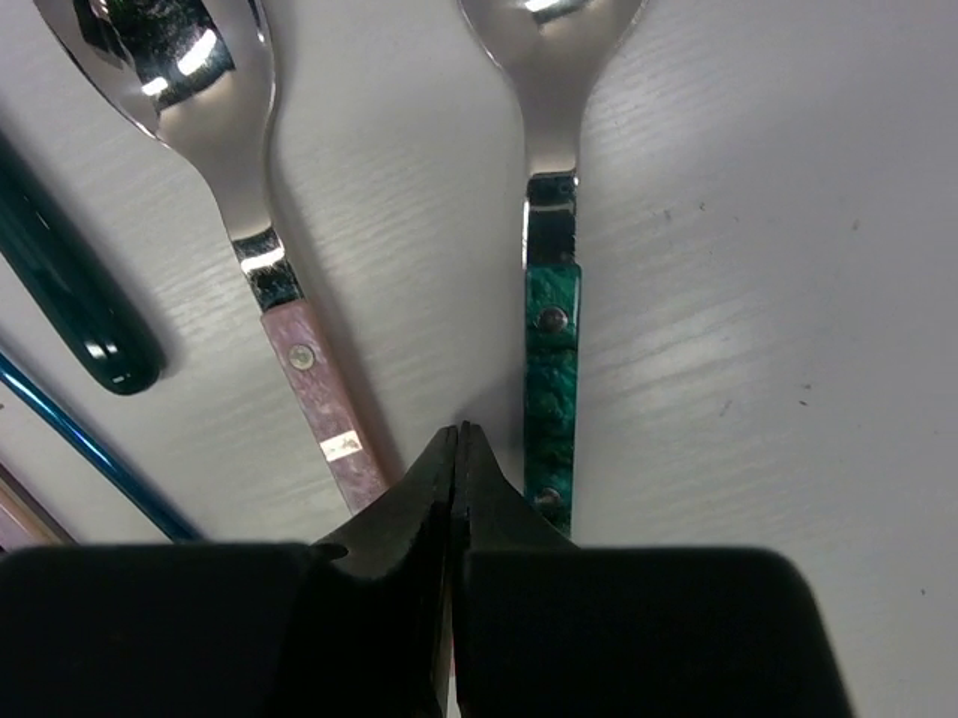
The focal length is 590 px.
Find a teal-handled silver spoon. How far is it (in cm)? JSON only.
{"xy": [554, 45], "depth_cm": 11.7}
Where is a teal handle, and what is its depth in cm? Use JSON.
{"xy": [81, 299], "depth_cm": 13.8}
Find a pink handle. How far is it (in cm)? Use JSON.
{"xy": [291, 325], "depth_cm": 13.8}
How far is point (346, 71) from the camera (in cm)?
12.6
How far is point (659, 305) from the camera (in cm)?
13.8
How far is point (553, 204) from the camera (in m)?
0.13
